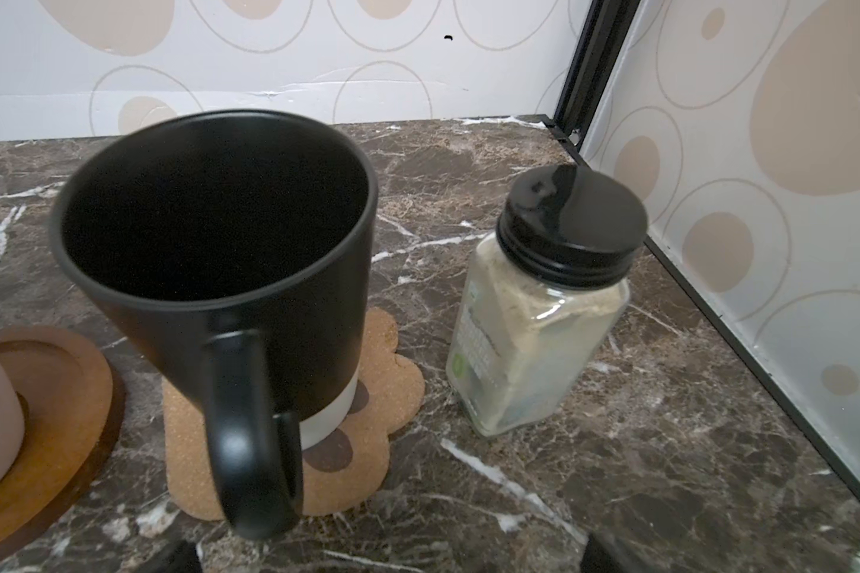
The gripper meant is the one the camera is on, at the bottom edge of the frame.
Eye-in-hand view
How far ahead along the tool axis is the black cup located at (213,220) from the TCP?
9.3 centimeters

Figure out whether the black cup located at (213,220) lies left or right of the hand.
Left

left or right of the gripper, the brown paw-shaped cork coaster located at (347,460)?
Left

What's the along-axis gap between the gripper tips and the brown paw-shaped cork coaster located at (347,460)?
7.1 centimeters

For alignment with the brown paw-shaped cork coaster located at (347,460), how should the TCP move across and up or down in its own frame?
Left: 1.8 centimeters / down: 3.8 centimeters

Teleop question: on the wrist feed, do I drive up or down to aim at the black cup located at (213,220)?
Up

